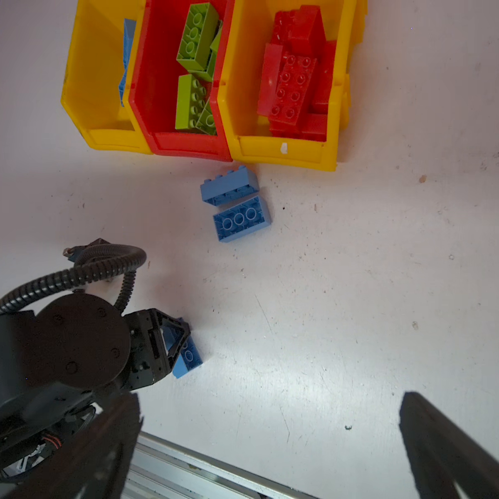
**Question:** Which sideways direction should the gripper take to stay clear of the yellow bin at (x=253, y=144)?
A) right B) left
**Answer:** A) right

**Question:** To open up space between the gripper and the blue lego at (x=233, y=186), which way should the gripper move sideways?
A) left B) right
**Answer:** B) right

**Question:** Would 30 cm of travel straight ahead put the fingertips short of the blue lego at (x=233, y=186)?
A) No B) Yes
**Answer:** A) No

